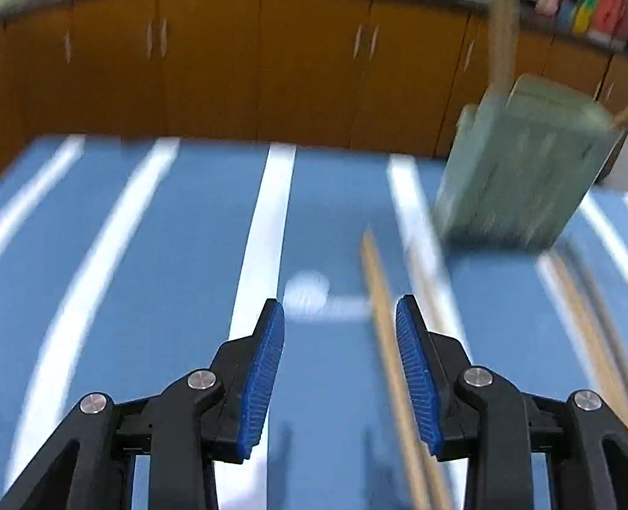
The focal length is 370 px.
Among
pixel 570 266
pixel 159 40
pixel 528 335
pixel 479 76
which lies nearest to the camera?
pixel 528 335

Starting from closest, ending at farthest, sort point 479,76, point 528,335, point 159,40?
point 528,335 < point 159,40 < point 479,76

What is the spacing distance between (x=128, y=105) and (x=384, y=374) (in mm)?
1470

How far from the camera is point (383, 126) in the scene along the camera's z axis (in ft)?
4.69

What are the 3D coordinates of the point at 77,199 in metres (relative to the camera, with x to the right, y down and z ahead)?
(-0.237, -0.048, 0.317)

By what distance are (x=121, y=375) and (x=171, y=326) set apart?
5.0 centimetres

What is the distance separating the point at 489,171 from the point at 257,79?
1.21 meters

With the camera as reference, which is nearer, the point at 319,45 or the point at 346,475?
the point at 346,475

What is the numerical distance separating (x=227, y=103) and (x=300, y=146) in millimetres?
349

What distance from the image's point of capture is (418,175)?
0.39m

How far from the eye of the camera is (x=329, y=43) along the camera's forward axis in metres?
1.17

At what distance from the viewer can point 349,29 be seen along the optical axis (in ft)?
3.72

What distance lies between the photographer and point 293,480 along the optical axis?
177 mm

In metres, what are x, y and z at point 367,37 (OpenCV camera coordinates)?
(0.183, -0.769, 1.157)

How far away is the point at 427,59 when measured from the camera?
1.22m

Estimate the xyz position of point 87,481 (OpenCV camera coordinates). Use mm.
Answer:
(-42, 42, 50)

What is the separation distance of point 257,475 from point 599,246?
409 millimetres

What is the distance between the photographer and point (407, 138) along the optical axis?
147.0 cm

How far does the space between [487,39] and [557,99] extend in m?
1.21

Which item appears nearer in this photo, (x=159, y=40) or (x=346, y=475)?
(x=346, y=475)

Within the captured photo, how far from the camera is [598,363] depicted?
22.9 centimetres

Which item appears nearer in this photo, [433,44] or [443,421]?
[443,421]

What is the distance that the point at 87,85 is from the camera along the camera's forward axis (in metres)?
1.19
